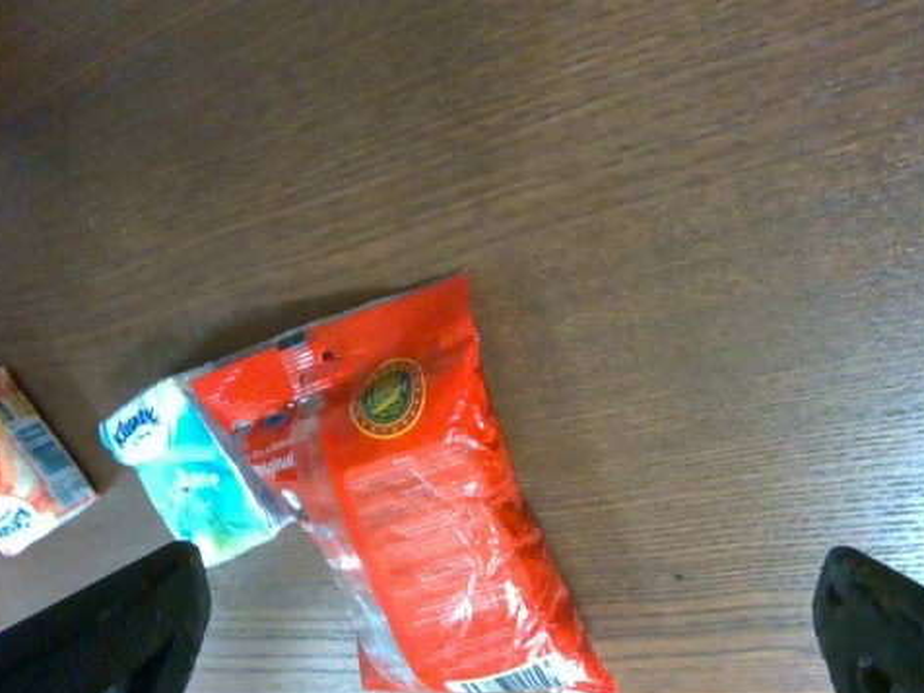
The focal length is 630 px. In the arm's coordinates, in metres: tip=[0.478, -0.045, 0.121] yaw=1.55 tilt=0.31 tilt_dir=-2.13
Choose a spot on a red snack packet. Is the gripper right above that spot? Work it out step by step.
Red snack packet: at (356, 395)
Going straight down, the gripper lands at: (611, 353)
Gap right in the picture ≈ -0.084 m
Gap up in the picture ≈ -0.016 m
Picture right, in the arm's axes = (cos(yaw), sin(yaw)) = (cos(1.55), sin(1.55)) = (0.021, 1.000)
Picture up, in the arm's axes = (-sin(yaw), cos(yaw)) = (-1.000, 0.021)
Move = gap right × picture right + gap up × picture up = -0.084 × (0.021, 1.000) + (-0.016) × (-1.000, 0.021) = (0.014, -0.084) m
New position = tip + move = (0.478, -0.045) + (0.014, -0.084) = (0.492, -0.129) m
Length of the move = √(0.014² + (-0.084)²) = 0.085 m
Lined up (within 0.02 m)? 0.085 ≥ 0.02, so no
